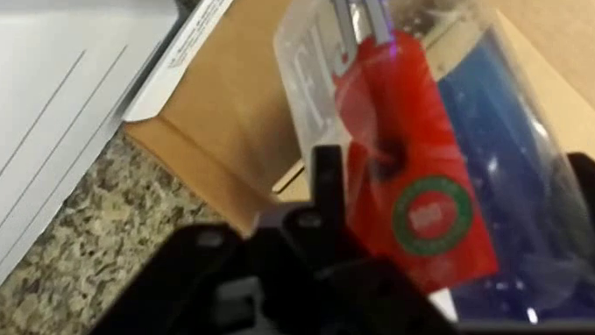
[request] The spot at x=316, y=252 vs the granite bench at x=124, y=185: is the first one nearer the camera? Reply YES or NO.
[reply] YES.
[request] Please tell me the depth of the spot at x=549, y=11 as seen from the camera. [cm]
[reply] Somewhere near 36.0 centimeters.
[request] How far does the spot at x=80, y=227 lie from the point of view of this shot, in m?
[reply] About 0.462 meters.
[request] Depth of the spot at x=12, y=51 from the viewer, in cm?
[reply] Depth: 25.5 centimeters.
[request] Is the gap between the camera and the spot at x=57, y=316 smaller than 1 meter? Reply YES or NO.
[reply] YES.
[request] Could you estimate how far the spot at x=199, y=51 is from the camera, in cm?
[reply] It's roughly 41.2 centimeters from the lens.
